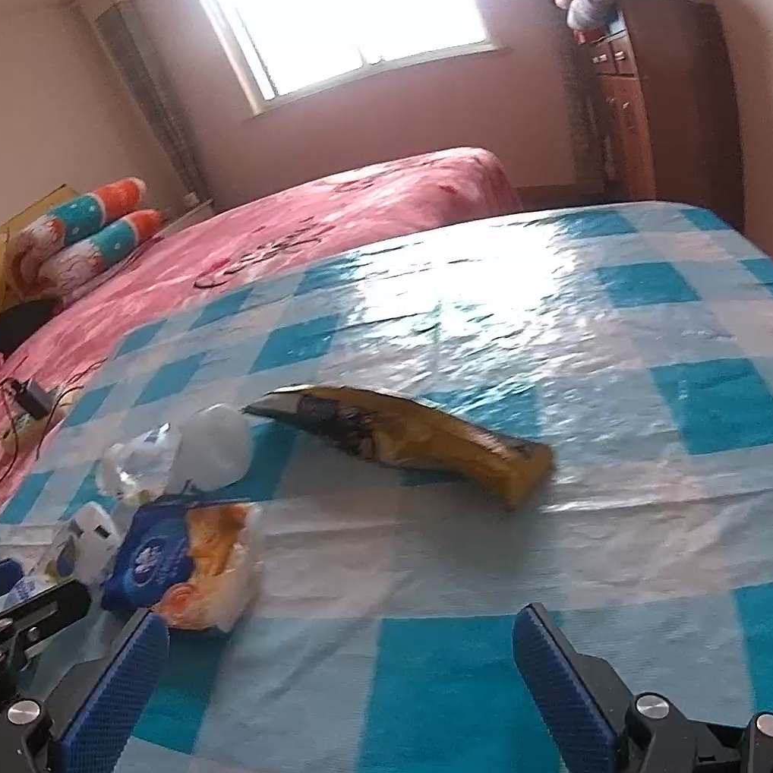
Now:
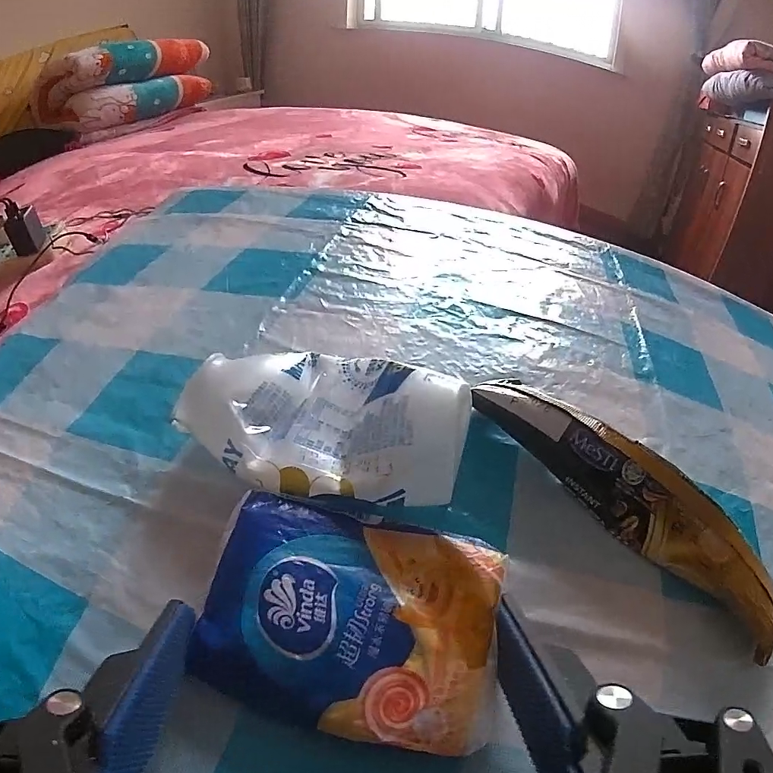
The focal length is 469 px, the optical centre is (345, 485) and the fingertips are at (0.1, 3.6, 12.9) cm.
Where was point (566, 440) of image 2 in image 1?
[300, 410]
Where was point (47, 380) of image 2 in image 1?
[48, 496]
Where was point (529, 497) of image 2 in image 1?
[299, 458]
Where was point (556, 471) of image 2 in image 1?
[316, 434]
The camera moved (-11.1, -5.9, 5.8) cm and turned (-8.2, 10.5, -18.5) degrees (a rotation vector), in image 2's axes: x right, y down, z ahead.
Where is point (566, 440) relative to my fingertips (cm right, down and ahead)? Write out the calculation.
In image 1: (300, 410)
Lens distortion: significant, but it mostly cancels in the depth
Corrected for the turn = (300, 410) rotated by (8.2, -10.5, 18.5) degrees = (248, 311)
Shift in x = 248 − 566 = -318 px
Pixels from centre = 248 − 345 = -97 px
Depth = (focal length × move right − pixels from centre × move ahead) / shift = (469 × (-11.1) − (-97) × 5.8) / (-318) = (-5205.9 − (-562.6)) / (-318) = -4643.3 / (-318) = 14.6 cm
Right of the camera ≈ 7.5 cm
Down from the camera ≈ -1.5 cm
Offset = (right, down, depth) − fingertips = (7.5, -1.5, 14.6) − (0.1, 3.6, 12.9) = (7.4, -5.1, 1.7) cm
Between the fingers? no
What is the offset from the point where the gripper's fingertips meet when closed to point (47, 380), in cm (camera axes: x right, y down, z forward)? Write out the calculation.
In image 1: (48, 496)
Lens distortion: too large to triangulate
Estimated depth ≈ 18.6 cm
Right of the camera ≈ -14.2 cm
Down from the camera ≈ -5.0 cm
Offset = (right, down, depth) − fingertips = (-14.2, -5.0, 18.6) − (0.1, 3.6, 12.9) = (-14.3, -8.6, 5.7) cm
Between the fingers? no
